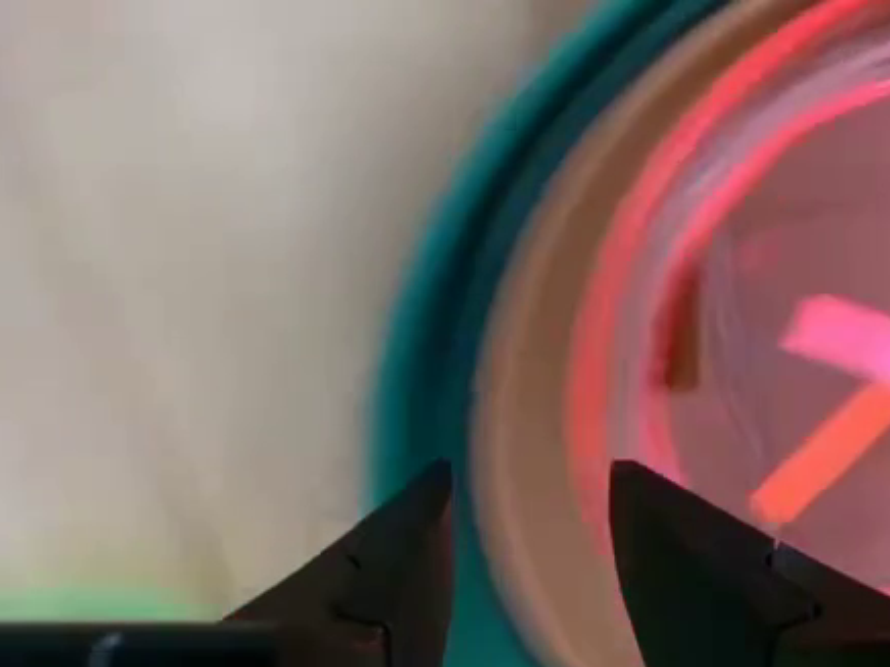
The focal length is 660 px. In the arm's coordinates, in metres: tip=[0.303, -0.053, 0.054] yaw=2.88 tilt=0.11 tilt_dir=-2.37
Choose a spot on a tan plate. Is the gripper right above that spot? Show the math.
Tan plate: at (533, 349)
Spot straight below the gripper: (516, 396)
Error right in the picture: about 0.003 m
Error up in the picture: about 0.010 m
Picture right, in the arm's axes = (cos(yaw), sin(yaw)) = (cos(2.88), sin(2.88)) = (-0.966, 0.259)
Picture up, in the arm's axes = (-sin(yaw), cos(yaw)) = (-0.259, -0.966)
Move = error right * picture right + error up * picture up = 0.003 * (-0.966, 0.259) + 0.010 * (-0.259, -0.966) = (-0.005, -0.009) m
New position = tip + move = (0.303, -0.053) + (-0.005, -0.009) = (0.298, -0.062) m
Length of the move = sqrt((-0.005)^2 + (-0.009)^2) = 0.010 m
Lined up (within 0.02 m)? 0.010 < 0.02, so yes
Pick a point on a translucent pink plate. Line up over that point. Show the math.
Translucent pink plate: at (852, 225)
Spot straight below the gripper: (516, 396)
Error right in the picture: about 0.076 m
Error up in the picture: about 0.039 m
Picture right, in the arm's axes = (cos(yaw), sin(yaw)) = (cos(2.88), sin(2.88)) = (-0.966, 0.259)
Picture up, in the arm's axes = (-sin(yaw), cos(yaw)) = (-0.259, -0.966)
Move = error right * picture right + error up * picture up = 0.076 * (-0.966, 0.259) + 0.039 * (-0.259, -0.966) = (-0.084, -0.018) m
New position = tip + move = (0.303, -0.053) + (-0.084, -0.018) = (0.219, -0.071) m
Length of the move = sqrt((-0.084)^2 + (-0.018)^2) = 0.086 m
Lined up before the move (within 0.02 m)? 0.086 >= 0.02, so no
